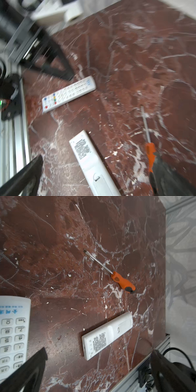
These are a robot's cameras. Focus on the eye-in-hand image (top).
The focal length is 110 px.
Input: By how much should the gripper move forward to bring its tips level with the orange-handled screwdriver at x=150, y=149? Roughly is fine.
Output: 0.11 m
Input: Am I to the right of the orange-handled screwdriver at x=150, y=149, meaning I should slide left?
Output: no
